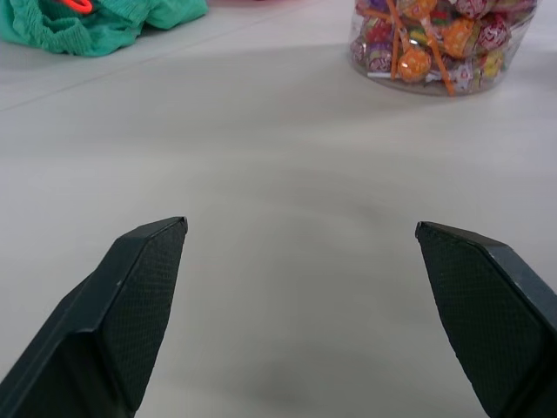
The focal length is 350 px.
Question: Camera-to-point (55, 44) range?
Answer: approximately 34.6 centimetres

Question: Camera-to-point (421, 50) range?
Answer: approximately 25.5 centimetres

Question: Camera-to-point (135, 28) range?
Answer: approximately 36.2 centimetres

